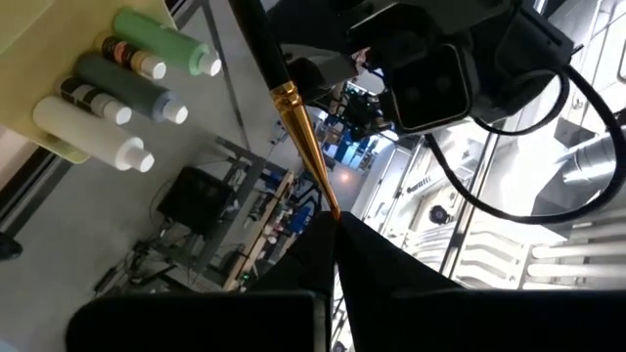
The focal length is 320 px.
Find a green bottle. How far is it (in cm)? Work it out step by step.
Location: (186, 53)
Endpoints: (114, 18), (219, 69)
Size in pixels = √((219 - 114)² + (69 - 18)²) = 117 px
Actual size ≈ 16.7 cm
Depth = focal length × actual size / size in pixels = 320 × 16.7 / 117 = 45.7 cm
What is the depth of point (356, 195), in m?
4.64
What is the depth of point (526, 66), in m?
0.22
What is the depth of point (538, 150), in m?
2.66
